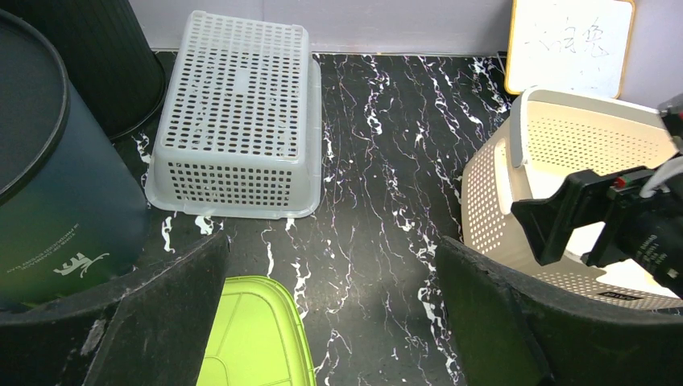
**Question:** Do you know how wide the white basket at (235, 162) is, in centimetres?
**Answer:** 25.1 centimetres

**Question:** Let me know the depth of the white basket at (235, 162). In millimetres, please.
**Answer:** 457 millimetres

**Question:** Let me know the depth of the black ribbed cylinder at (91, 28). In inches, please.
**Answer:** 16.1 inches

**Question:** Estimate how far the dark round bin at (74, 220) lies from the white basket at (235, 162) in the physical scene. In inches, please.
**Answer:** 7.5 inches

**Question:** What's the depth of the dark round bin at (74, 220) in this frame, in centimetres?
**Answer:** 31.8 centimetres

